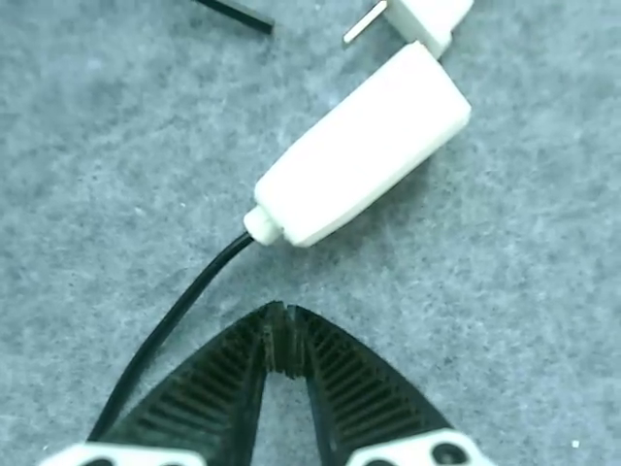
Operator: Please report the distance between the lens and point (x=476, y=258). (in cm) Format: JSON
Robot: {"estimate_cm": 12.3}
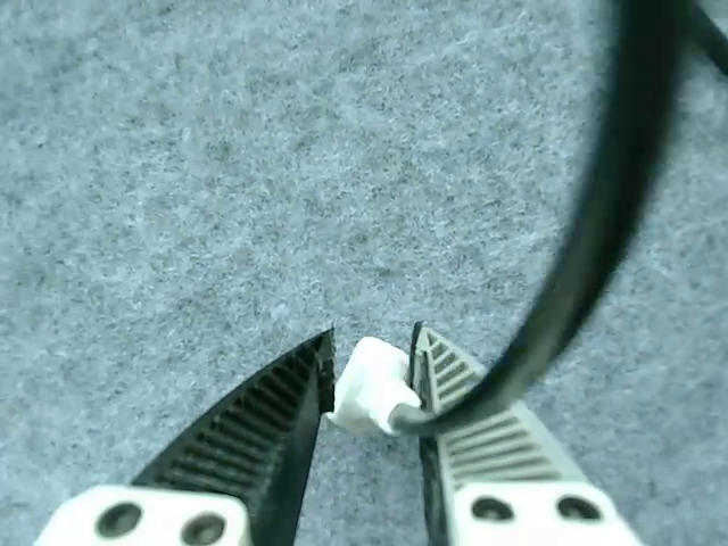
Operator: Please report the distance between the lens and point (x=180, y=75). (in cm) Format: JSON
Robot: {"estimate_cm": 15.1}
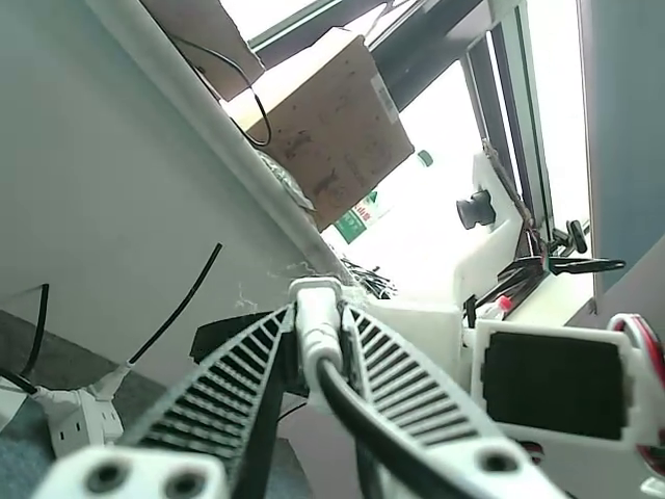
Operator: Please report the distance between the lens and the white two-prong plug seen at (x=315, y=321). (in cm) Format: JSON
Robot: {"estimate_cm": 12.0}
